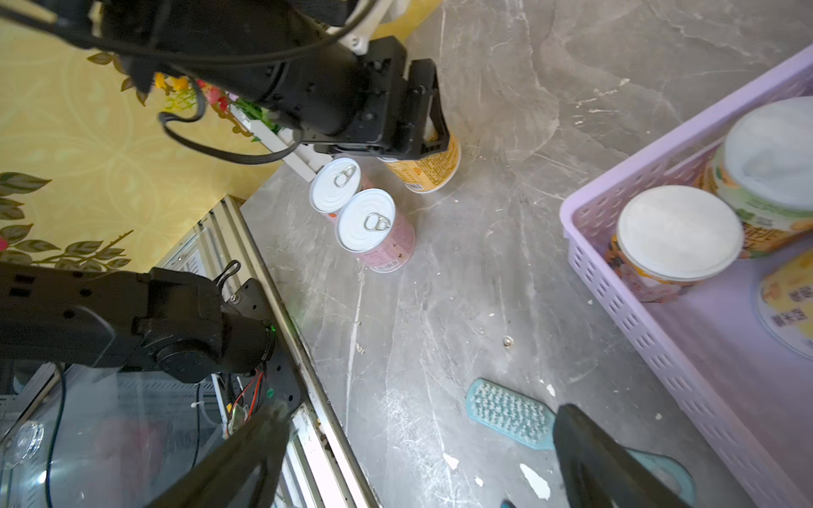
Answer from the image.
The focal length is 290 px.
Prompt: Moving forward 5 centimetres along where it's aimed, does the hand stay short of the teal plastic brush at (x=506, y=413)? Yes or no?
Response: Yes

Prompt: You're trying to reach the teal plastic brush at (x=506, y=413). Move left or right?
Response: Right

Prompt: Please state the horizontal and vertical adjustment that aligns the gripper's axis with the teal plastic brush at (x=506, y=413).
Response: 7.9 centimetres to the right, then 13.6 centimetres down

